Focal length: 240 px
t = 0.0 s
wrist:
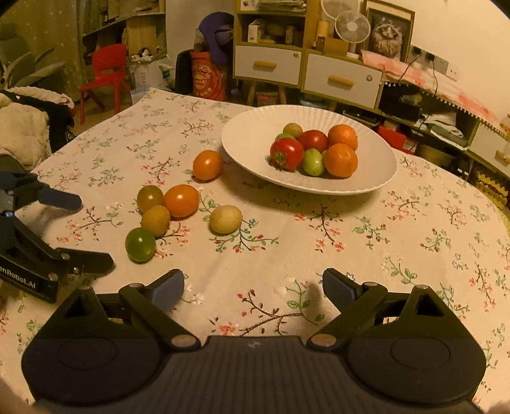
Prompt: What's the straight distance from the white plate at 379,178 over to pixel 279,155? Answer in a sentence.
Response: I'd say 10.8 cm.

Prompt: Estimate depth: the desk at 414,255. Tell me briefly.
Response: Roughly 18.8 cm from the viewpoint.

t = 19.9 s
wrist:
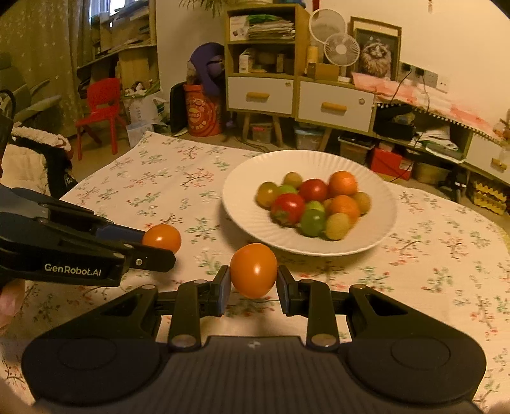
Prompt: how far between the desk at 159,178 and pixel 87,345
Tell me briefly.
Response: Just about 35.8 cm.

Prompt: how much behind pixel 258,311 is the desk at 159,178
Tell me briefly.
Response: Close to 17.6 cm.

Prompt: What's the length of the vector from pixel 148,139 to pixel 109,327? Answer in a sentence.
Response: It comes to 52.7 cm.

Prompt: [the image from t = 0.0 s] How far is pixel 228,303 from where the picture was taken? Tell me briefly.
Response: 15.9 cm from the camera.

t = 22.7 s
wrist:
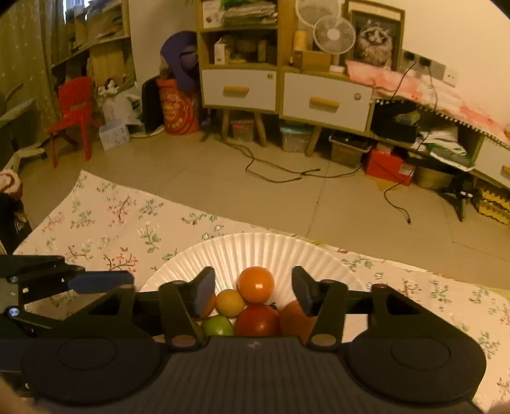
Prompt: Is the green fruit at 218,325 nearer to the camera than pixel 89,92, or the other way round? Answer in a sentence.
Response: The green fruit at 218,325 is closest.

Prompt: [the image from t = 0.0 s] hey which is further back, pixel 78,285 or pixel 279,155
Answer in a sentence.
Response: It would be pixel 279,155.

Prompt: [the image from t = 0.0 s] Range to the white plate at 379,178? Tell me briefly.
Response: 21.5 cm.

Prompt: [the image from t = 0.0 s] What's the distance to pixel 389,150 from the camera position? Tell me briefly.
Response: Maybe 25.5 cm.

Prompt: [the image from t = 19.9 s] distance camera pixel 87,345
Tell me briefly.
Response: About 4.3 cm from the camera.

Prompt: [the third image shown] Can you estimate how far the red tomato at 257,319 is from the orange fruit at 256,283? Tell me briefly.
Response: Estimated: 3.1 cm.

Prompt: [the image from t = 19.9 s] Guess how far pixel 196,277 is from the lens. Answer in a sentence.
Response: I'd say 22.5 cm.

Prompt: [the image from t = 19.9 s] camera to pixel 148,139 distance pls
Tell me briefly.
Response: Depth: 49.1 cm.

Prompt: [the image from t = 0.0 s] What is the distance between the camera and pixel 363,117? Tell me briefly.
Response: About 101.2 cm.

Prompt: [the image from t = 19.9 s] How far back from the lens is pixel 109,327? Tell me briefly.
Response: Somewhere near 5.2 cm.

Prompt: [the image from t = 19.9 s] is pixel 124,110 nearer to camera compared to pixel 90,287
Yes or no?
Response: no

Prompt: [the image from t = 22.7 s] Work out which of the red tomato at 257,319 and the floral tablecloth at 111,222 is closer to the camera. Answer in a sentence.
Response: The red tomato is in front.

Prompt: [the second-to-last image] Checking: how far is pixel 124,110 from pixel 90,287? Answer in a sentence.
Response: My estimate is 171.2 cm.

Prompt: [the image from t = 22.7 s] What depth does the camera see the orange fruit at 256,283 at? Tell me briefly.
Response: About 19.1 cm.

